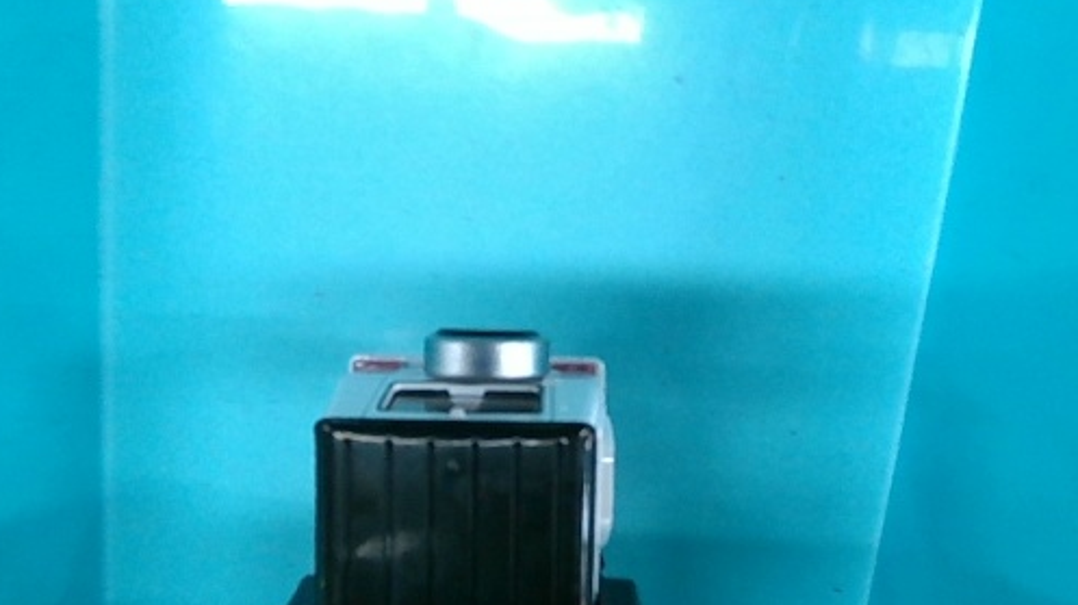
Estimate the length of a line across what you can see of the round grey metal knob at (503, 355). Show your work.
Actual span ≈ 2.0 cm
Opposite edges: (426, 355), (547, 355)
Apparent span = 547 − 426 = 121 px
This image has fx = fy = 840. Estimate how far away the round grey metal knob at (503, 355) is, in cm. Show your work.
Distance = focal length × actual span / apparent span = 840 × 2.0 / 121 = 13.9 cm
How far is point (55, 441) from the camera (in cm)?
20.2
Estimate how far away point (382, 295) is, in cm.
22.0
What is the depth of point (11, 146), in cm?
17.6
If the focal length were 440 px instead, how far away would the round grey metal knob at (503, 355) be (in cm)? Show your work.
Distance = focal length × actual span / apparent span = 440 × 2.0 / 121 = 7.3 cm
